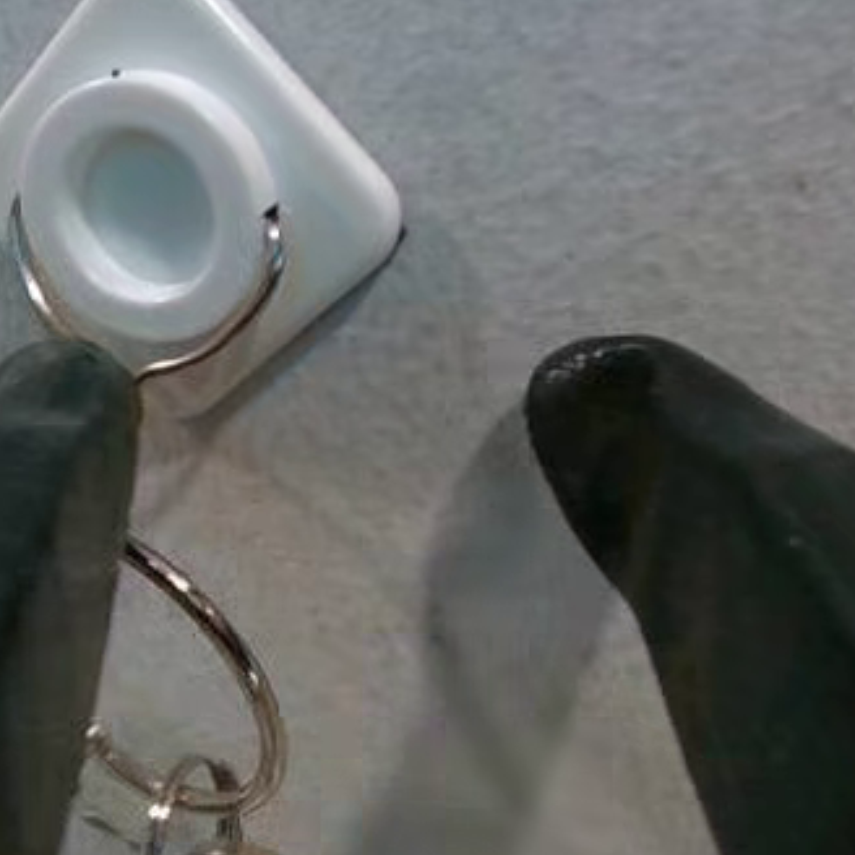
[request] Judging by the image, how wide do you think the square white plastic wall hook at (x=149, y=144) is? A rough figure will do. Don't use digits.
[reply] four centimetres
